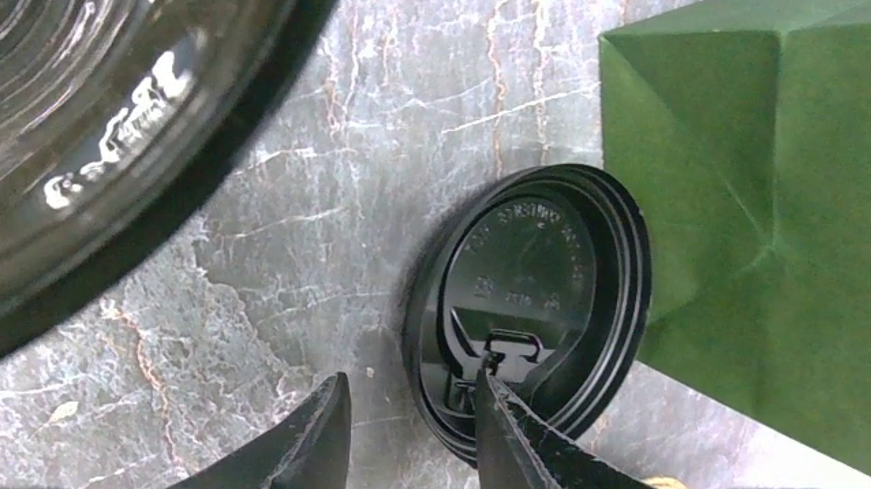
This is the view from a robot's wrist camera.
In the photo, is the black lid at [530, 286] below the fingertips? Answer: no
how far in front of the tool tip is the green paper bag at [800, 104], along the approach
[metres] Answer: 0.04 metres
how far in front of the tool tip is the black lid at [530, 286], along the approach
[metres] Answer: 0.04 metres
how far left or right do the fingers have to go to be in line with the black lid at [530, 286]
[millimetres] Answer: 36 millimetres to the right
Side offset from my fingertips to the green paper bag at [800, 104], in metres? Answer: 0.09 metres to the right
